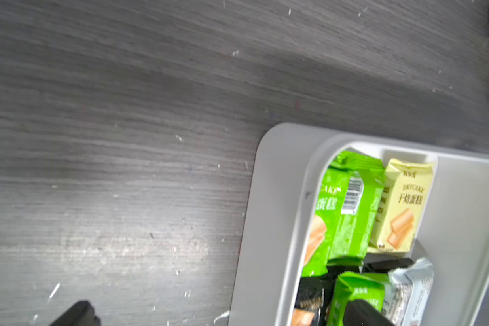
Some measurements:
[request] After a top-bottom mirror of this image, would the part of the storage box at 476,190 sit in the right or left half?
[reply] right
[request] From the camera's view, which side of the green DRYCAKE packet at 355,286, left or right, is nearer to the gripper?
[reply] left
[request] If the wrist turned the camera away from the storage box at 476,190, would it be turning left or right?
[reply] left
[request] Is the pixel column number of the green DRYCAKE packet at 355,286 lower than that of the image's centre column?
[reply] no
